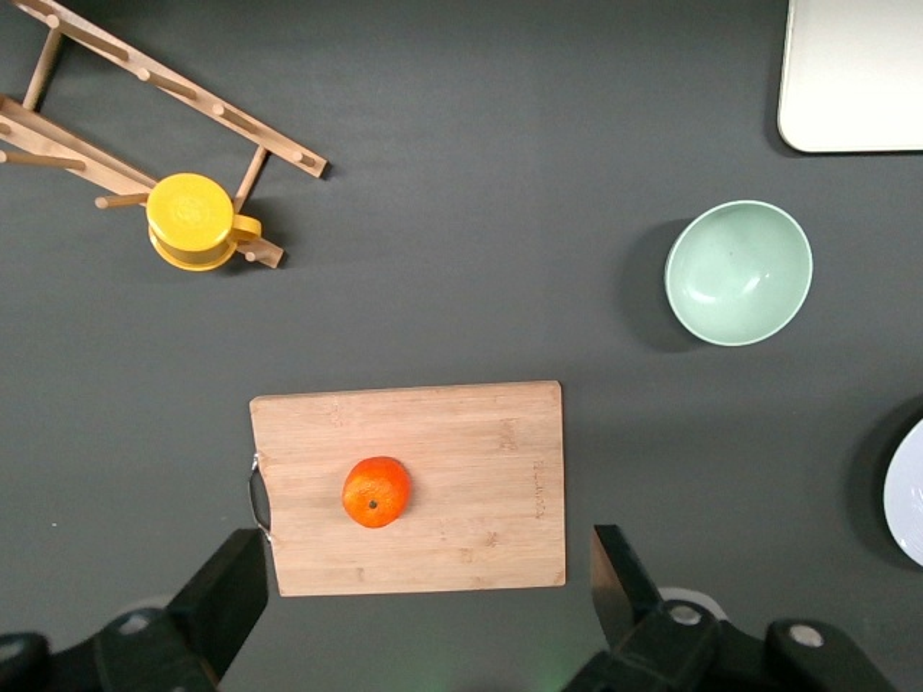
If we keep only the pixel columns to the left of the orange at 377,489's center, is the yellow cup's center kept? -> Yes
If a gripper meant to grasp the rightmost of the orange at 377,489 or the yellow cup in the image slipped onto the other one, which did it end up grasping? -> The yellow cup
